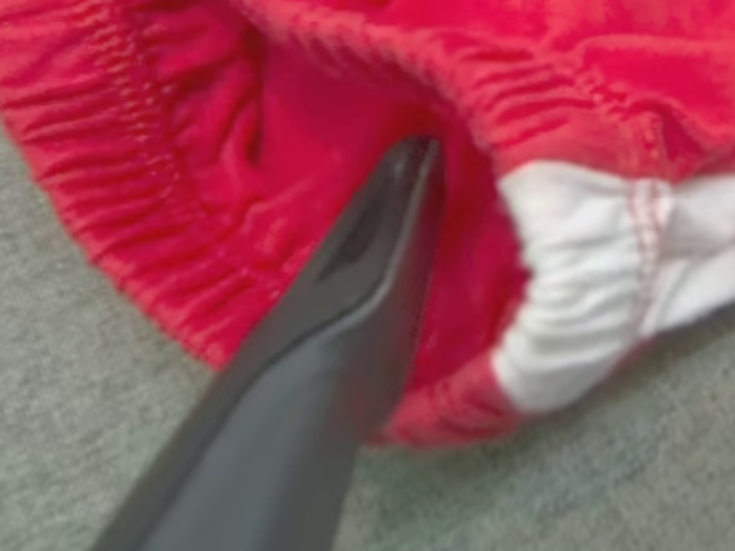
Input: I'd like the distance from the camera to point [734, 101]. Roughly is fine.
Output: Roughly 11cm from the viewpoint.
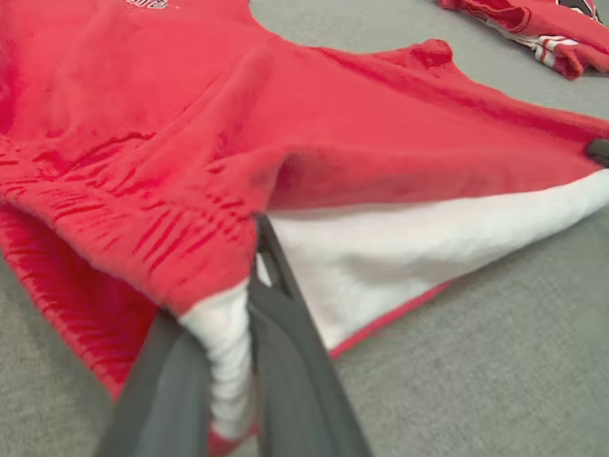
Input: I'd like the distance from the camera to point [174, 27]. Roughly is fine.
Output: Roughly 25cm from the viewpoint.
